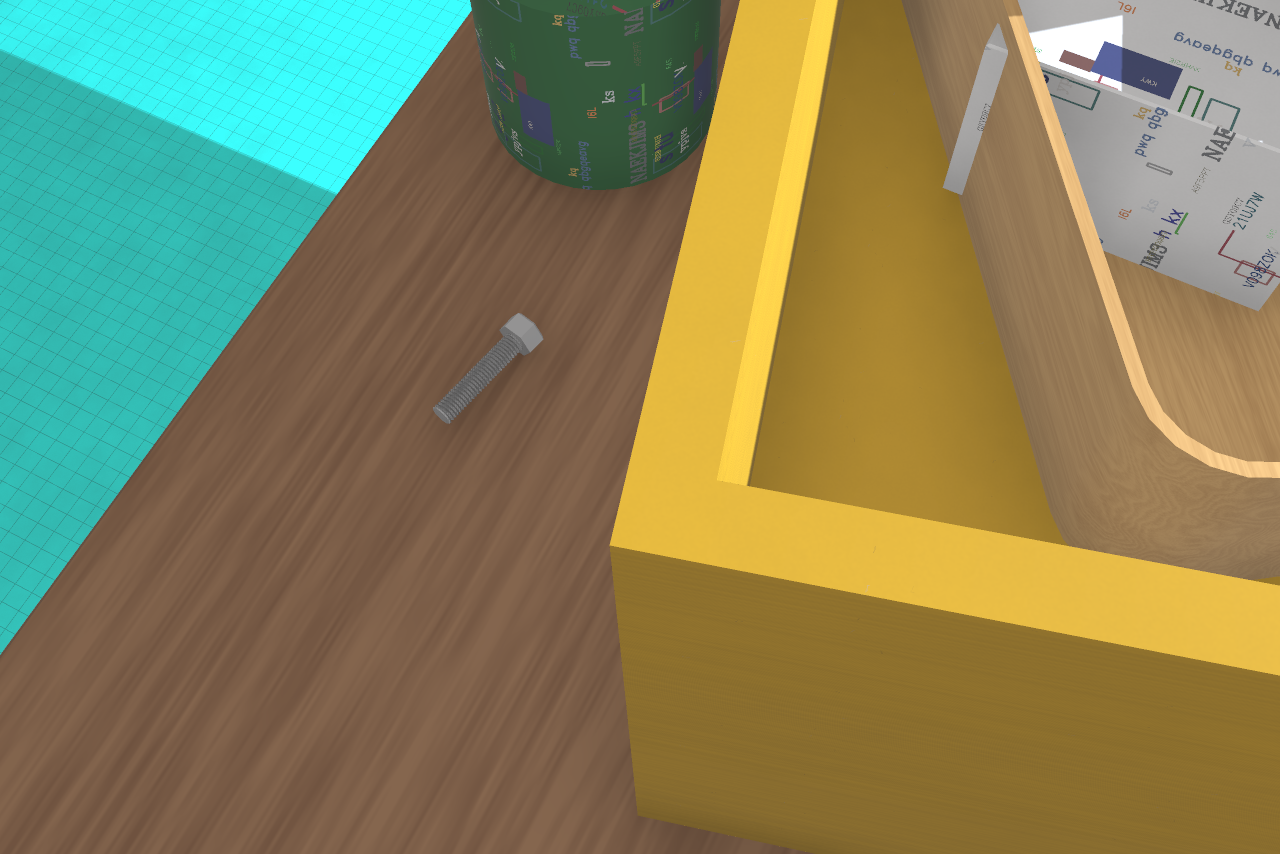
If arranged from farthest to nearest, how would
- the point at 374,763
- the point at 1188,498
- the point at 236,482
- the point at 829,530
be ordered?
the point at 236,482 > the point at 374,763 > the point at 1188,498 > the point at 829,530

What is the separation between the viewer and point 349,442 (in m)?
0.461

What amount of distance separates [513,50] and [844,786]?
259mm

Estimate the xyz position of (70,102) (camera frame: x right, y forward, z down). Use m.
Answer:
(-0.578, 1.385, -0.329)

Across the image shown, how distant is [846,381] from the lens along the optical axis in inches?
18.30

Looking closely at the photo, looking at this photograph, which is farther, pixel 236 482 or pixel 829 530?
pixel 236 482

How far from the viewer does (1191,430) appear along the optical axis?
0.451 meters

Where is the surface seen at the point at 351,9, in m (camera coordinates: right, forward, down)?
(-0.303, 1.433, -0.439)

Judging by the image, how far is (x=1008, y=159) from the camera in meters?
0.439

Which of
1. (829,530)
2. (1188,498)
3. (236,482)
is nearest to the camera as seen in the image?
(829,530)

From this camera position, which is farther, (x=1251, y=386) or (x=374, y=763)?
(x=1251, y=386)

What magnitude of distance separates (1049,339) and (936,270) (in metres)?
0.071

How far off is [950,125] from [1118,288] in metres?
0.084

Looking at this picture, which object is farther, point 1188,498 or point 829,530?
point 1188,498

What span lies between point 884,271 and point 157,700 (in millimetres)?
282

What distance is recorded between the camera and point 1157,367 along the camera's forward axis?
1.515 feet

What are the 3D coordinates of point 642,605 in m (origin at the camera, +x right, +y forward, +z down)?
(0.000, 0.230, 0.030)

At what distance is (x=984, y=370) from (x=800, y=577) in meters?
0.280

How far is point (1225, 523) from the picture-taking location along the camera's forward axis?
1.247 ft

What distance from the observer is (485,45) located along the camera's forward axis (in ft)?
1.512

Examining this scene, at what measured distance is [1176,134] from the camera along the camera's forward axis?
0.421 meters

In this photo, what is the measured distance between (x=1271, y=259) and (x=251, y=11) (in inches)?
48.23

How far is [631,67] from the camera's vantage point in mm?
442
